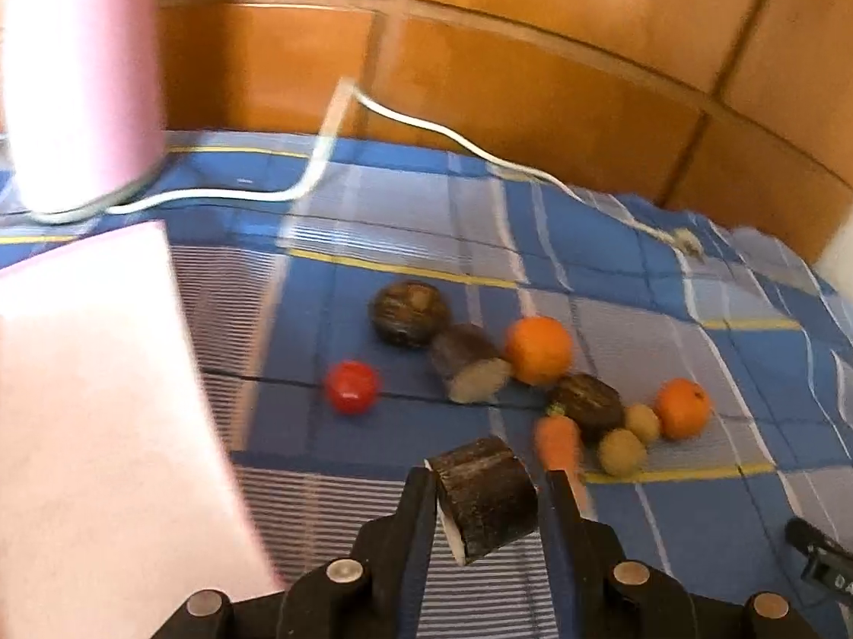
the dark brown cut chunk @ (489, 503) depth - 12.1 cm
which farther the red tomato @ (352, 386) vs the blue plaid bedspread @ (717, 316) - the blue plaid bedspread
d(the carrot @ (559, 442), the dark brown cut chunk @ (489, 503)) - 11.7 cm
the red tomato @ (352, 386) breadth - 2.8 cm
